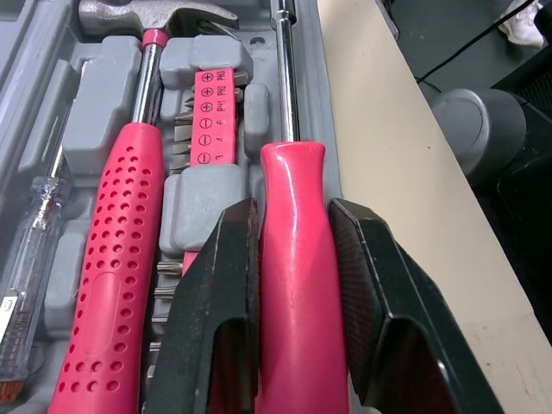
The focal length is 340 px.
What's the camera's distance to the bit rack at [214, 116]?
The camera is 11.6 centimetres from the bit rack at [214, 116].

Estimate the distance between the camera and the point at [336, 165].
11.7 centimetres, roughly.

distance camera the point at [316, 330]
Looks like 7.2 centimetres.

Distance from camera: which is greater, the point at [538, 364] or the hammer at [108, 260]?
The point at [538, 364] is the more distant one.

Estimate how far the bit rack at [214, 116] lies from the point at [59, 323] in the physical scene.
Roughly 8.0 centimetres in a straight line.

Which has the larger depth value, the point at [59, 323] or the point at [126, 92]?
I'd go with the point at [126, 92].

